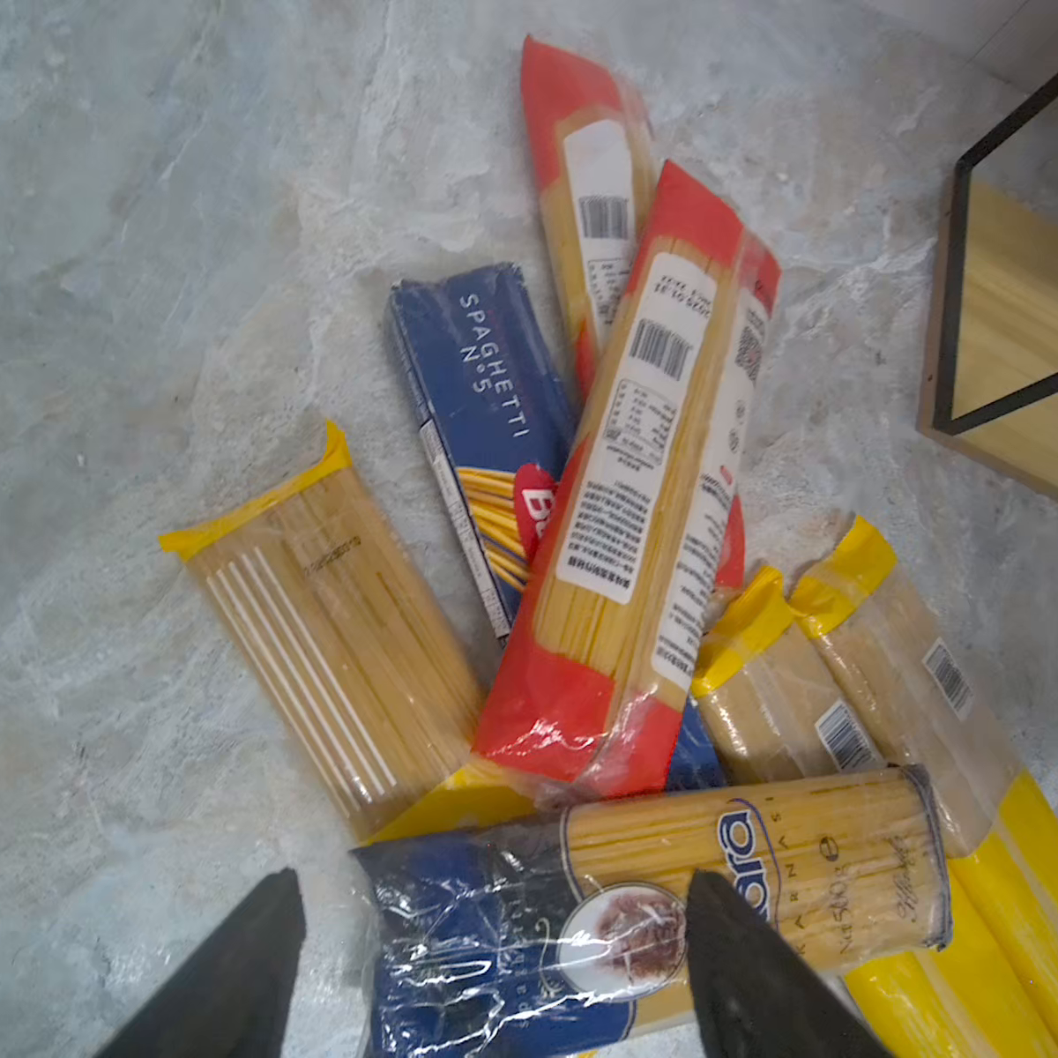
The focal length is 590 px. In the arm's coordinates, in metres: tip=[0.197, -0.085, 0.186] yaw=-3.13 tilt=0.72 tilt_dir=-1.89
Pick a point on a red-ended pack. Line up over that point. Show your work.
Red-ended pack: pixel (596, 670)
Spot straight below the gripper: (396, 764)
Error right in the picture ≈ 0.076 m
Error up in the picture ≈ 0.035 m
Picture right, in the arm's axes = (cos(yaw), sin(yaw)) = (cos(-3.13), sin(-3.13)) = (-1.000, -0.012)
Picture up, in the arm's axes = (-sin(yaw), cos(yaw)) = (0.012, -1.000)
Move = error right × picture right + error up × picture up = 0.076 × (-1.000, -0.012) + 0.035 × (0.012, -1.000) = (-0.076, -0.036) m
Goal = tip + move = (0.197, -0.085) + (-0.076, -0.036) = (0.121, -0.121) m
Distance to move = √((-0.076)² + (-0.036)²) = 0.084 m
Lined up already (within 0.02 m)? 0.084 ≥ 0.02, so no
